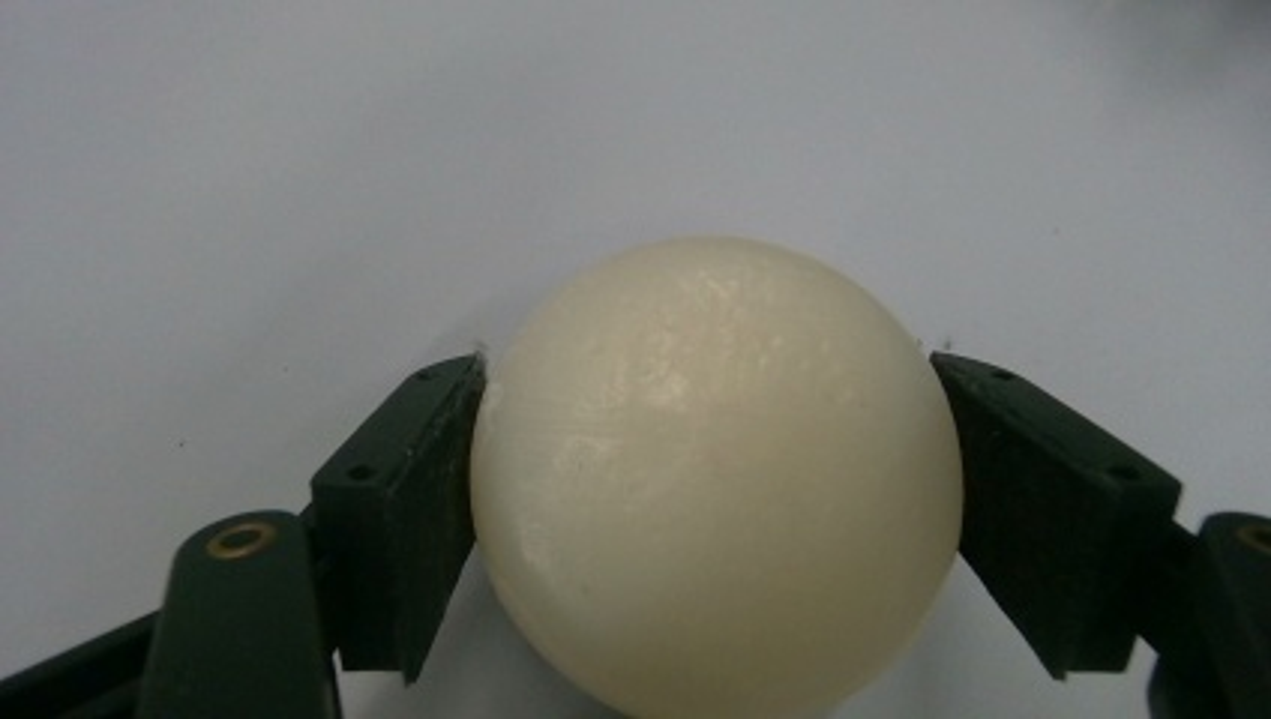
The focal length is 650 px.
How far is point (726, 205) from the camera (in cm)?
13.5
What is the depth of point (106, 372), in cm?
11.6
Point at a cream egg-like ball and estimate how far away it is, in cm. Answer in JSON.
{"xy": [717, 465], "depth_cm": 7.4}
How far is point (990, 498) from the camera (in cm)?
8.3
